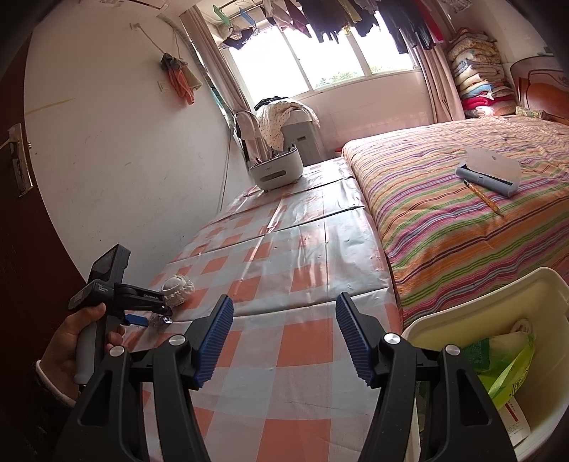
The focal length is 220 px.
Input: Estimate how far from the lens the spot at pixel (385, 196) is. A rough figure will do. Tell me briefly.
Output: About 0.45 metres from the camera.
Input: Camera distance of the striped bed at (462, 213)? A rough figure will do. Answer in a sentence. Answer "NOT_FOUND" if you can't see it.
Output: The striped bed at (462, 213) sits about 0.26 metres away.
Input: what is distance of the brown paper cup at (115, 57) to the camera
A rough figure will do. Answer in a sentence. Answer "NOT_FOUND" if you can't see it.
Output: NOT_FOUND
